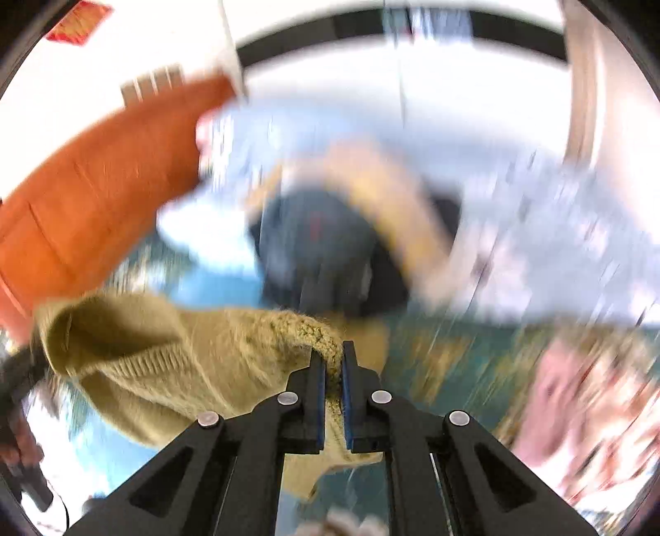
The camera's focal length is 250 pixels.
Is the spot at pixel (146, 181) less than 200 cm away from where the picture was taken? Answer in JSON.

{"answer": true}

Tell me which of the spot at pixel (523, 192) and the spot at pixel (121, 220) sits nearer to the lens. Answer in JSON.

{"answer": "spot at pixel (523, 192)"}

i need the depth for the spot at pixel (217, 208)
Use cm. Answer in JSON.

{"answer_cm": 62.1}

